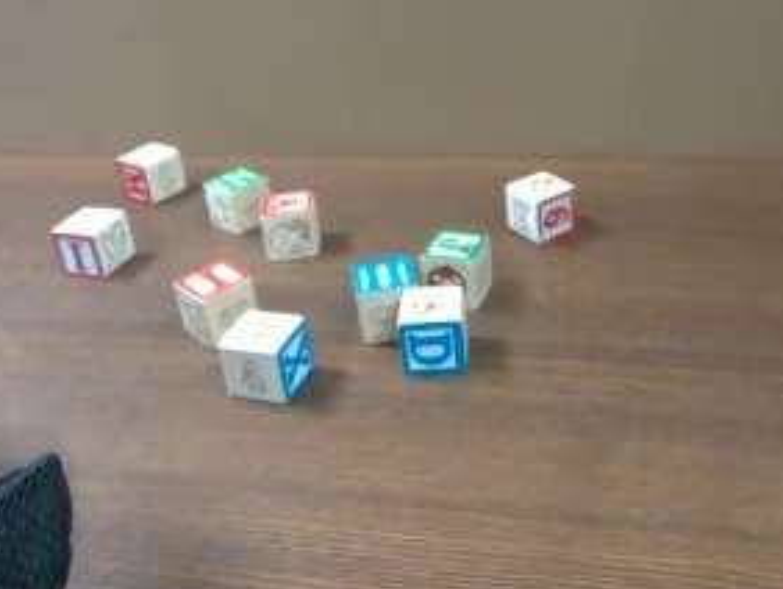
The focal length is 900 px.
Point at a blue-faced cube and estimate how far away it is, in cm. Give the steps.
Location: (431, 312)
Edges: (433, 287), (433, 373)
Apparent size = 373 − 287 = 86 px
Real size ≈ 3.9 cm
Distance from the camera = focal length × real size / apparent size = 900 × 3.9 / 86 = 40.8 cm
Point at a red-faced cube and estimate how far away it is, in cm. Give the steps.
Location: (542, 195)
Edges: (541, 173), (541, 243)
Apparent size = 243 − 173 = 70 px
Real size ≈ 4.0 cm
Distance from the camera = focal length × real size / apparent size = 900 × 4.0 / 70 = 51.4 cm
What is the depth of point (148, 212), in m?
0.595
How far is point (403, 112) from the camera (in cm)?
64.8
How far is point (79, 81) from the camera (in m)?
0.677
